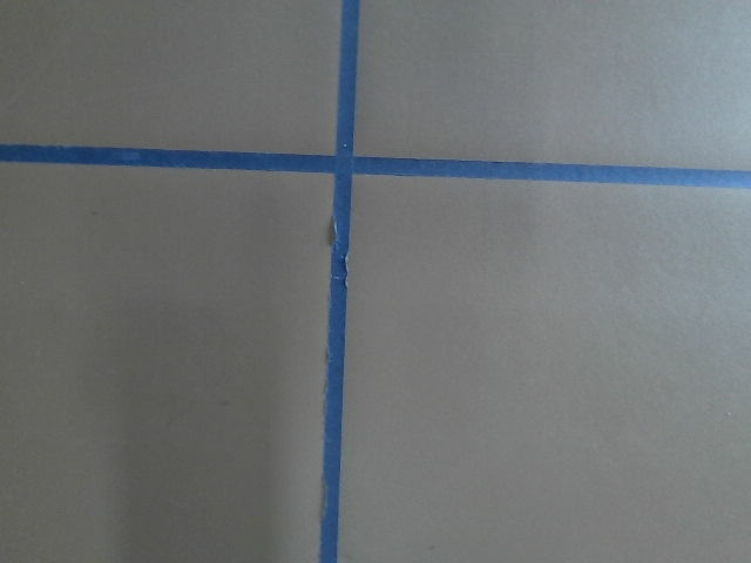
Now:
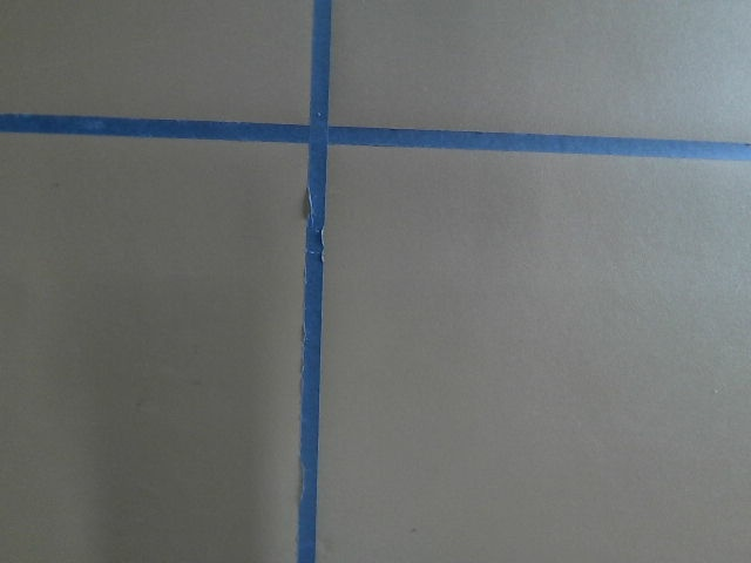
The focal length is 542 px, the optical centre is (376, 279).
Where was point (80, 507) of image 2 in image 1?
[114, 520]
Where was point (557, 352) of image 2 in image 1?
[574, 375]
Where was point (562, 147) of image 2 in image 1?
[579, 176]
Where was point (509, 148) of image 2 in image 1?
[528, 177]
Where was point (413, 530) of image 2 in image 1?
[433, 546]
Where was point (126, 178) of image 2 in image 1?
[160, 207]
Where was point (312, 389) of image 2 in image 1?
[336, 409]
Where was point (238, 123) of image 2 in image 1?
[267, 154]
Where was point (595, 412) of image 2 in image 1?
[611, 433]
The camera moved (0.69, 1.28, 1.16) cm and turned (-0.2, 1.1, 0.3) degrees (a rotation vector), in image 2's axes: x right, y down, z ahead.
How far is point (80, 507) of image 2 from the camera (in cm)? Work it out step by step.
In image 1: (114, 520)
Lens distortion: small
Corrected for the turn = (114, 520) rotated by (0.2, -1.1, -0.3) degrees = (103, 521)
Shift in x = 103 - 80 = 23 px
Pixels from centre = 103 - 376 = -273 px
Depth = (focal length * move right - pixels from centre * move ahead) / shift = (542 * 0.69 - (-273) * 1.16) / 23 = (373.98 - (-316.68)) / 23 = 690.66 / 23 = 30.0 cm
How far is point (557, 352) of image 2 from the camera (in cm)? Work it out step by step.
In image 1: (574, 375)
Lens distortion: small
Corrected for the turn = (574, 375) rotated by (0.2, -1.1, -0.3) degrees = (563, 371)
Shift in y = 371 - 352 = 19 px
Pixels from centre = 371 - 279 = 92 px
Depth = (focal length * move down - pixels from centre * move ahead) / shift = (542 * 1.28 - 92 * 1.16) / 19 = (693.76 - 106.72) / 19 = 587.04 / 19 = 30.9 cm
